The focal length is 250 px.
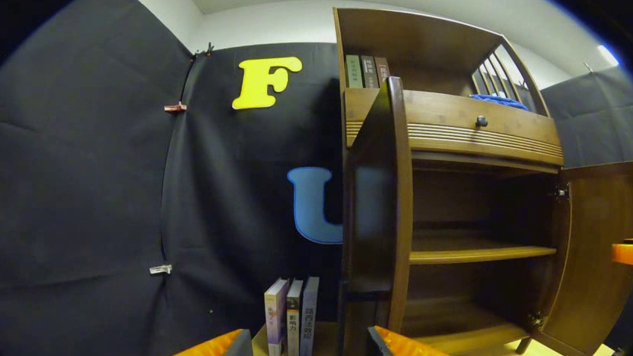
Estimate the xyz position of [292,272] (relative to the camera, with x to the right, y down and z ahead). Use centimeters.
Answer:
(-9.0, 39.7, 83.3)

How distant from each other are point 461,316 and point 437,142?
0.631m

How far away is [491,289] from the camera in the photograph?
0.637m

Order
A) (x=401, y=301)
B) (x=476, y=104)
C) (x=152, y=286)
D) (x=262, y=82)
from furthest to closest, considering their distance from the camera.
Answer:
1. (x=262, y=82)
2. (x=152, y=286)
3. (x=476, y=104)
4. (x=401, y=301)

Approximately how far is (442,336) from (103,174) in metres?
1.100

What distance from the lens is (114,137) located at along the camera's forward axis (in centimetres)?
54.6

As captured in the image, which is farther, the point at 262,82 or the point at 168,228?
the point at 262,82

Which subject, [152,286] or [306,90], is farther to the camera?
[306,90]

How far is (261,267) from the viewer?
83.4cm

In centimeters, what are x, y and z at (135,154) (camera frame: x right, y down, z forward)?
(-60.0, -12.1, 64.9)

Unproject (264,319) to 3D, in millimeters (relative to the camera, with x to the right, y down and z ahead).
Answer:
(-212, 640, 802)

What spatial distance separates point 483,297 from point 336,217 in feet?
2.287

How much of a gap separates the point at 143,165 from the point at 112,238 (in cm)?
30.6

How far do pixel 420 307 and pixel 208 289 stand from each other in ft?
2.681

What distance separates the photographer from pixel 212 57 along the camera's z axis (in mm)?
993

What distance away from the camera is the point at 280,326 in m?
0.520

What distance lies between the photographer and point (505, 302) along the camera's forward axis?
0.520 m

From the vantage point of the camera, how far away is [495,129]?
16.31 inches

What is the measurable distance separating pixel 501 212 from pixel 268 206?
0.856 meters

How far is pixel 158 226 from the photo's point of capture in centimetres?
74.1

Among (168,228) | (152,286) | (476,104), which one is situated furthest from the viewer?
(168,228)

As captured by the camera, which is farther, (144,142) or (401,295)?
(144,142)

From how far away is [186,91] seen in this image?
36.26 inches
